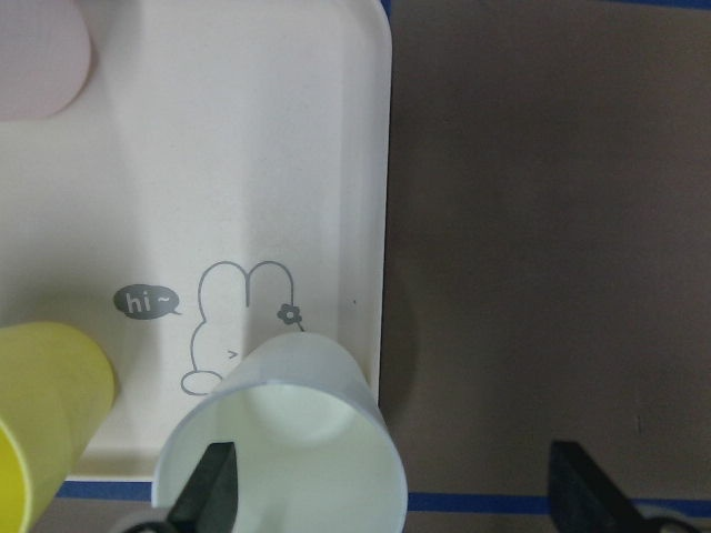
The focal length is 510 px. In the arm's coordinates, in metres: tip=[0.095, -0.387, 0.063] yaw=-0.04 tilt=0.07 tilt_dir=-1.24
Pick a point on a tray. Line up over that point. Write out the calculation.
Tray: pixel (193, 213)
Where the gripper would land: (398, 452)
Offset right in the image: about -0.078 m
Offset up in the image: about 0.071 m
Image right, in the arm's axes = (cos(yaw), sin(yaw)) = (cos(-0.04), sin(-0.04)) = (0.999, -0.040)
Image up, in the arm's axes = (-sin(yaw), cos(yaw)) = (0.040, 0.999)
Move = offset right * image right + offset up * image up = -0.078 * (0.999, -0.040) + 0.071 * (0.040, 0.999) = (-0.075, 0.074) m
Target = tip + move = (0.095, -0.387) + (-0.075, 0.074) = (0.020, -0.313) m
Distance to move = sqrt((-0.075)^2 + 0.074^2) = 0.105 m
Lined up to begin with (within 0.02 m)? 0.105 >= 0.02, so no
